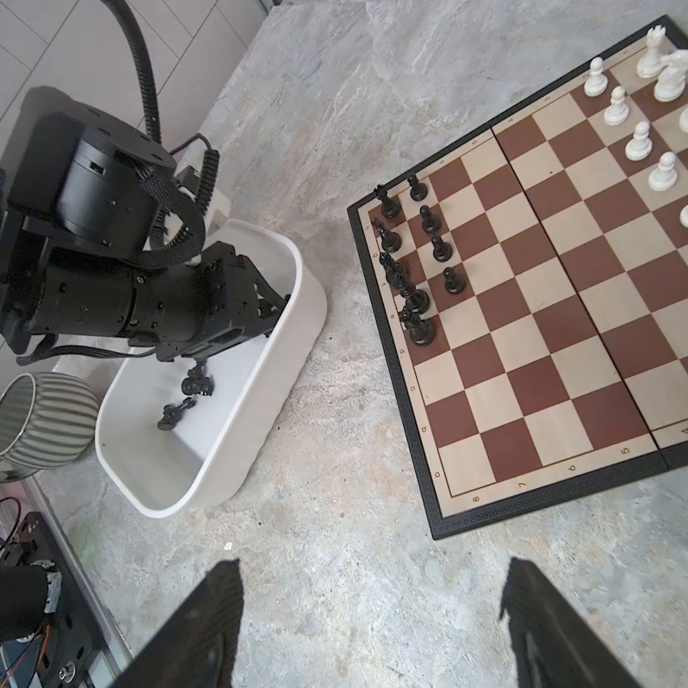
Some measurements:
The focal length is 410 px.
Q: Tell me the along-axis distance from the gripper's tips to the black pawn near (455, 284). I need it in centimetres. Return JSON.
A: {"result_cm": 24.6}
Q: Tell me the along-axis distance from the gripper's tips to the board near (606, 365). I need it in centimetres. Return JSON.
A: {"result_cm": 16.8}
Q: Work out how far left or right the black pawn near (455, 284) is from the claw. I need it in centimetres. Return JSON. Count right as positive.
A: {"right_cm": 7.0}
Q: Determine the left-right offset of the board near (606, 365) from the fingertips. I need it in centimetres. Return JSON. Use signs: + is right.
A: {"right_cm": 15.4}
